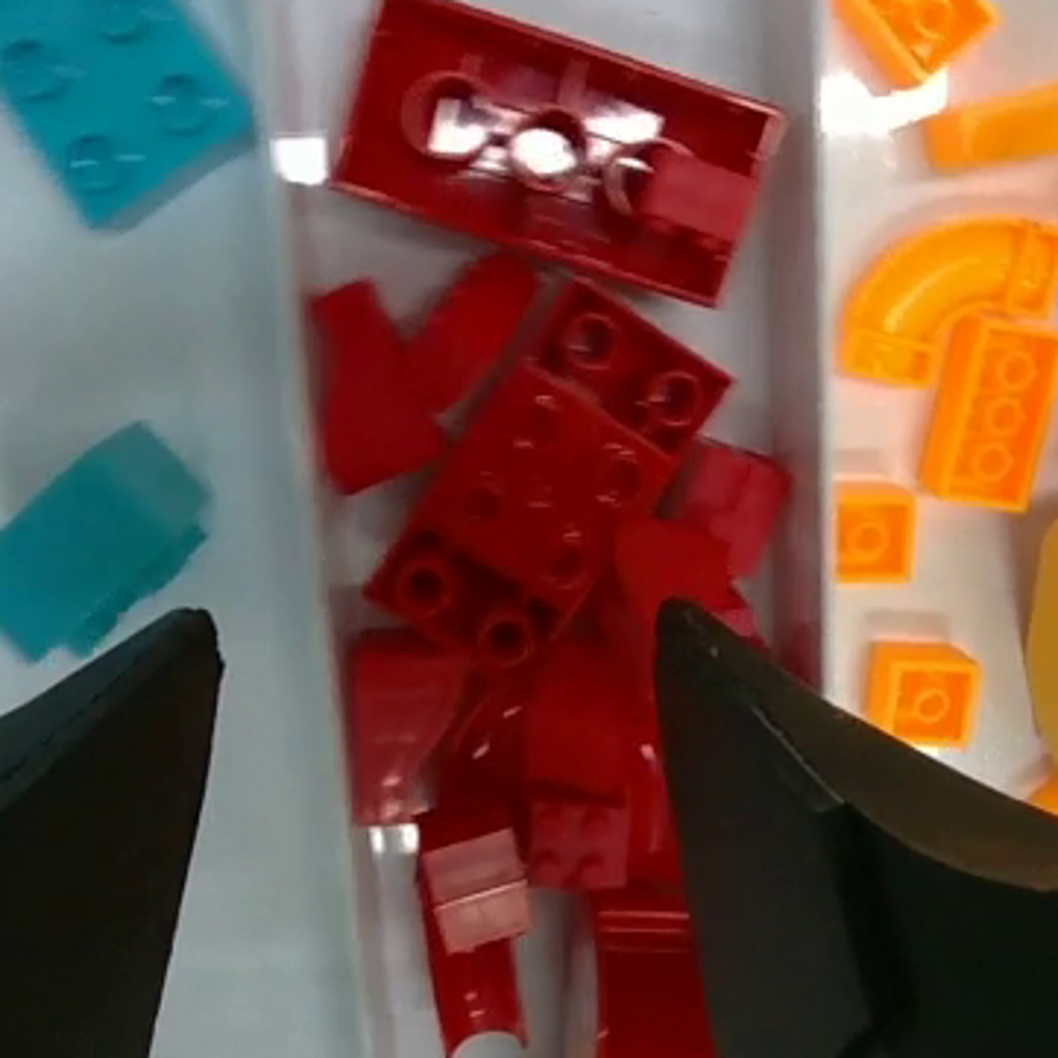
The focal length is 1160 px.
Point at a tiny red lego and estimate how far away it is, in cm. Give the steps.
Pixel: (382, 435)
Edge pixels: (318, 296), (394, 476)
Size in the image = √((394 - 318)² + (476 - 296)²) = 195 px
True size ≈ 3.2 cm
Distance from the camera = focal length × true size / size in the image = 1160 × 3.2 / 195 = 19.0 cm
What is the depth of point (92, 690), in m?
0.11
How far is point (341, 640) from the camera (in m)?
0.21
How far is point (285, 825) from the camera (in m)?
0.22
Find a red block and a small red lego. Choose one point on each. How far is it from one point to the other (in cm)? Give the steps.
Red block: at (523, 136), depth ≈ 17.4 cm
Small red lego: at (405, 684), depth ≈ 19.7 cm
Difference across the image ≈ 8.8 cm
Depth difference = 19.7 - 17.4 = 2.3 cm
Total distance = √(difference across the image² + depth difference²) = √(8.8² + 2.3²) = 9.1 cm
